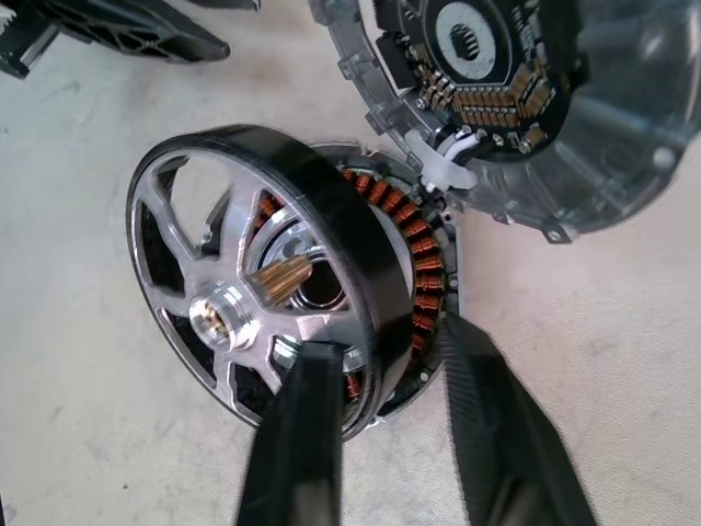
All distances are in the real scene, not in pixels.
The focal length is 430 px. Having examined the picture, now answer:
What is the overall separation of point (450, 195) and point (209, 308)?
2.86 inches

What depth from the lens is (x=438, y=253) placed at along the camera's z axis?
0.13m

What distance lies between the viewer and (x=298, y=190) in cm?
7.9

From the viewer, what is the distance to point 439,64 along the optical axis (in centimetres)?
10.0

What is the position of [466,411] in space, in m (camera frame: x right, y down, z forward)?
(0.020, 0.026, 0.074)

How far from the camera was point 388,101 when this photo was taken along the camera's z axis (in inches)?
4.72

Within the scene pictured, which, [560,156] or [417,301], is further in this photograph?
[417,301]

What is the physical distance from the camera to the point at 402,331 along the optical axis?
0.09 meters

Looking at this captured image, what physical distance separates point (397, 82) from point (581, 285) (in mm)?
85

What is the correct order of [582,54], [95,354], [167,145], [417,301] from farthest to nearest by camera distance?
[95,354] > [417,301] > [167,145] > [582,54]

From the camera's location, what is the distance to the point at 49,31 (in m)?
0.18

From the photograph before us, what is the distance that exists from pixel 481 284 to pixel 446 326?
0.194 feet

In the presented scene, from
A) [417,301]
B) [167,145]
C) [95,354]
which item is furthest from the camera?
[95,354]

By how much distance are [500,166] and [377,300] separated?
47 mm

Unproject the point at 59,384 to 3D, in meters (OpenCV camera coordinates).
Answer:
(-0.125, 0.053, 0.185)

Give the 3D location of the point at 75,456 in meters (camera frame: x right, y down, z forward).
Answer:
(-0.112, 0.080, 0.175)

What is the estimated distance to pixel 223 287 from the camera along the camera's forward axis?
0.10 meters

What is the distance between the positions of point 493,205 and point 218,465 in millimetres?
132

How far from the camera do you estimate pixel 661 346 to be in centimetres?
12.7

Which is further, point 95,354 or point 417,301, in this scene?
point 95,354

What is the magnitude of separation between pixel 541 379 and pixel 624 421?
0.02 meters

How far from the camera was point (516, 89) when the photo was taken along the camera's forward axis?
0.282 feet

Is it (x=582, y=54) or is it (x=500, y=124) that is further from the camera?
(x=500, y=124)
